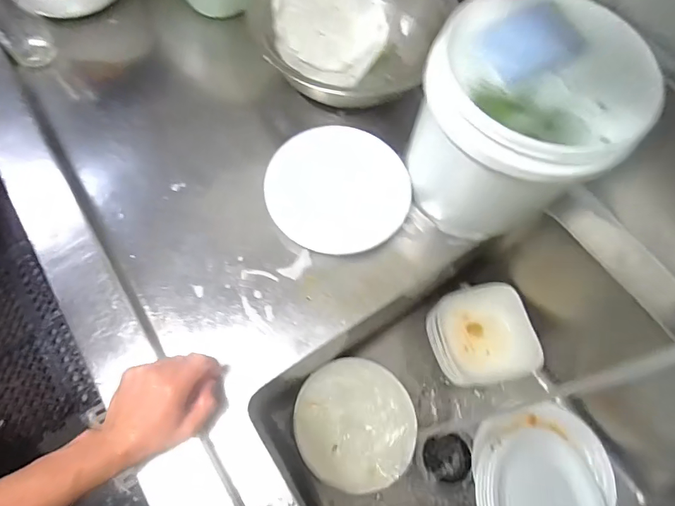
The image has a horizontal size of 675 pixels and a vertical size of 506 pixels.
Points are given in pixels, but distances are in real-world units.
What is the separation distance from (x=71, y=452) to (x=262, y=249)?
297 millimetres

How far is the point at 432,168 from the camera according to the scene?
1.912 ft

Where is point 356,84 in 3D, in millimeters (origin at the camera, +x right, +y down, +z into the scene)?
(27, -255, 661)

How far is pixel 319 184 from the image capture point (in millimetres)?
594

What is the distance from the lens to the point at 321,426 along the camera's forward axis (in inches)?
27.60

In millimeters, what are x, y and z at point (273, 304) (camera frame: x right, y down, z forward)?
(-81, 64, 531)

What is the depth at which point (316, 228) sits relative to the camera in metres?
0.57

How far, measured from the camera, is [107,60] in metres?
0.74

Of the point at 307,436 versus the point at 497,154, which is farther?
the point at 307,436

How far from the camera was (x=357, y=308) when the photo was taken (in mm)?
544

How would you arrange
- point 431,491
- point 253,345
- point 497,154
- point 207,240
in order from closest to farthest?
1. point 497,154
2. point 253,345
3. point 207,240
4. point 431,491

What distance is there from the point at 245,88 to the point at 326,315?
44.1 cm

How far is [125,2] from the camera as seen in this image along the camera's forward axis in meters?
0.71

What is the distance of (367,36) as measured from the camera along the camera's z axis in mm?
663

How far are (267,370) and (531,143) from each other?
0.37 m

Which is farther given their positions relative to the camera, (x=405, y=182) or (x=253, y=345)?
(x=405, y=182)

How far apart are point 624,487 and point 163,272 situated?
2.683 feet

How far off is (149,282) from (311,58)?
40.2 cm

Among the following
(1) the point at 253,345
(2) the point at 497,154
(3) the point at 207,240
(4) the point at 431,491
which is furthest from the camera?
(4) the point at 431,491

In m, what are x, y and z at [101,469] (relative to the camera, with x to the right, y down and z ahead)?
(-0.215, 0.198, 0.377)

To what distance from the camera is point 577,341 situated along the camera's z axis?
2.661 ft

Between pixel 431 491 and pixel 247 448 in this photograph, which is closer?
pixel 247 448

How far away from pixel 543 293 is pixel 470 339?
177 mm
